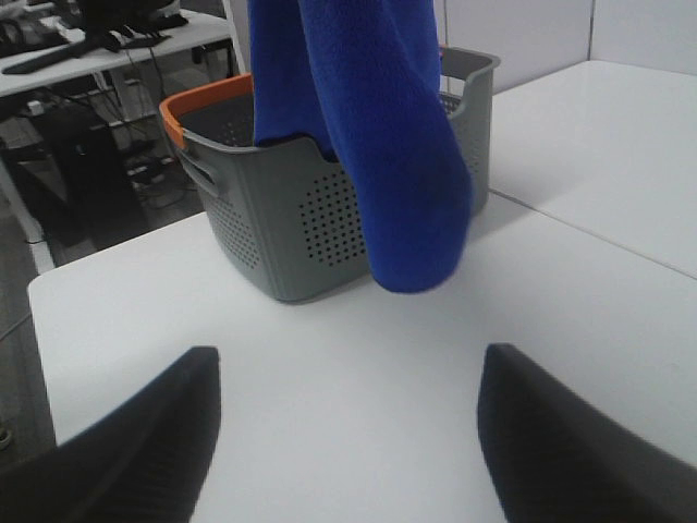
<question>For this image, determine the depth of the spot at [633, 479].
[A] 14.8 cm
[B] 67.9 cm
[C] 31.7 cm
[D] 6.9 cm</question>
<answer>D</answer>
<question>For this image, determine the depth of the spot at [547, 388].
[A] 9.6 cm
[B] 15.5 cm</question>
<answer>A</answer>
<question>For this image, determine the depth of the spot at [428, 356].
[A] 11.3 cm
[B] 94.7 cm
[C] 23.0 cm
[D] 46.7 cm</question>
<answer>D</answer>
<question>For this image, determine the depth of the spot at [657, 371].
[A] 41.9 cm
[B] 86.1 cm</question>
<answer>A</answer>
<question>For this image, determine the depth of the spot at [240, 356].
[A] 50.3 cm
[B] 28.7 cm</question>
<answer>A</answer>
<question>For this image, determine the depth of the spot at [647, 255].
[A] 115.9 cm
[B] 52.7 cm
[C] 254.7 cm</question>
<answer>B</answer>
